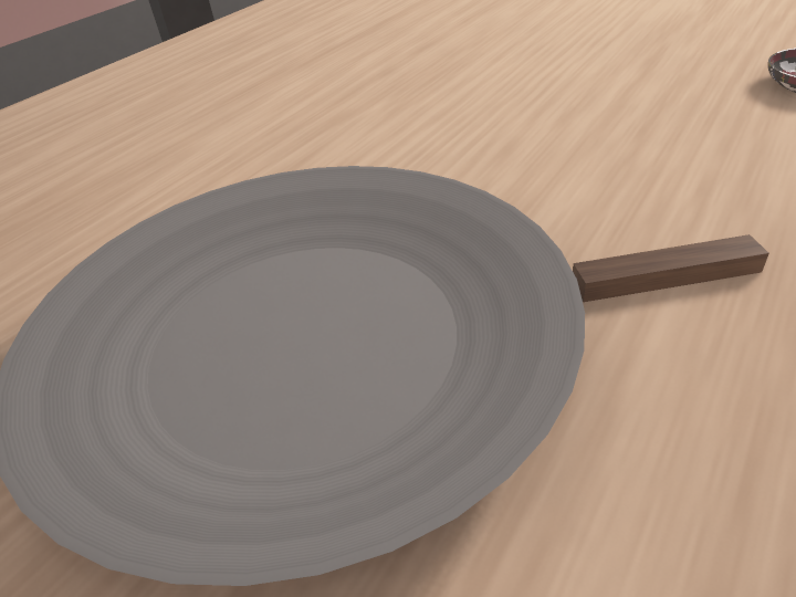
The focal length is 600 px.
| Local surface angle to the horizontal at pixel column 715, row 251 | 0° |
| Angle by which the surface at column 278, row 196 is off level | 27° |
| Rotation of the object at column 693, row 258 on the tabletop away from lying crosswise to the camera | 8° |
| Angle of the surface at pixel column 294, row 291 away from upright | 90° |
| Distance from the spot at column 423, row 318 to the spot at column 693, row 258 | 124 mm |
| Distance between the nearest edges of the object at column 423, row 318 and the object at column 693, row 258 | 16 mm |
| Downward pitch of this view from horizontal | 40° |
